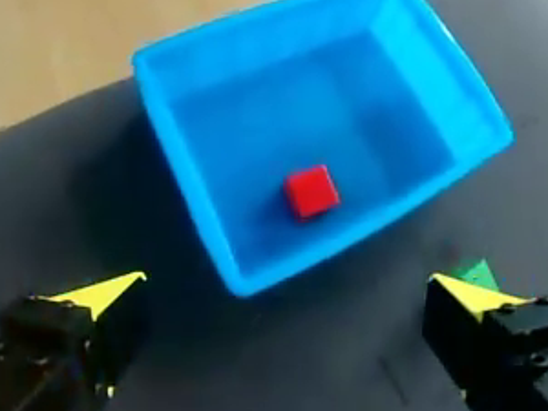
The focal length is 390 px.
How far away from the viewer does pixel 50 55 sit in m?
1.03

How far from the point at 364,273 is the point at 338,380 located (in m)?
0.09

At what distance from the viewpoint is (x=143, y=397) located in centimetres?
25.0

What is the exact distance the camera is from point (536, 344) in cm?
5.9

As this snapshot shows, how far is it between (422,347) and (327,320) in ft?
0.27

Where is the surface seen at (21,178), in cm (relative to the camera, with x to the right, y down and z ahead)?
(-21.1, -1.4, 27.1)

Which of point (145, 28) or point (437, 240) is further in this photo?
point (145, 28)

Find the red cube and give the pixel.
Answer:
[311,189]

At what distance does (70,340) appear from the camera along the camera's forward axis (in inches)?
2.79

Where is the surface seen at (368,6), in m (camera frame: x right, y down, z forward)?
(0.079, -0.164, 0.283)

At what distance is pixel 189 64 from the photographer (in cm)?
25.0

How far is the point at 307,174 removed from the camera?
0.845 ft

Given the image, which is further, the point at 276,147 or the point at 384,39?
the point at 384,39

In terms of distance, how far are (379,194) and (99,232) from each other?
0.22m

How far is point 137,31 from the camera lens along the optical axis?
1.08 meters

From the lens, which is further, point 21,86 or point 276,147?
point 21,86

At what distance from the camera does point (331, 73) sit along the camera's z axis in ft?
1.02

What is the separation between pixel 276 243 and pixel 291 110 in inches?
4.17
